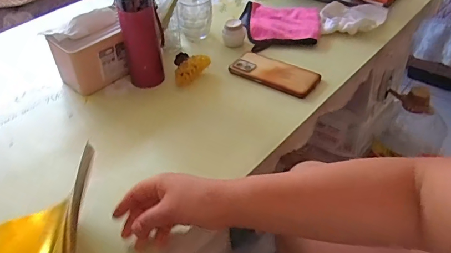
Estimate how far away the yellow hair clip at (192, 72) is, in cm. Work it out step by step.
Edges: (174, 62), (210, 62)
Real size across the line of sight ≈ 7.1 cm
Size in the image = 210 - 174 = 36 px
Focal length ≈ 390 px
Depth = focal length * real size / size in the image = 390 * 7.1 / 36 = 76.9 cm
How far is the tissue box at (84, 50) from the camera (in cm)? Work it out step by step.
Edges: (55, 63), (121, 32)
Real size across the line of sight ≈ 14.4 cm
Size in the image = sqrt((121 - 55)^2 + (63 - 32)^2) = 73 px
Depth = focal length * real size / size in the image = 390 * 14.4 / 73 = 76.9 cm
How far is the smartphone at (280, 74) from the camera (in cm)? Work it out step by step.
Edges: (236, 59), (314, 88)
Real size across the line of sight ≈ 16.0 cm
Size in the image = sqrt((314 - 236)^2 + (88 - 59)^2) = 83 px
Depth = focal length * real size / size in the image = 390 * 16.0 / 83 = 75.2 cm
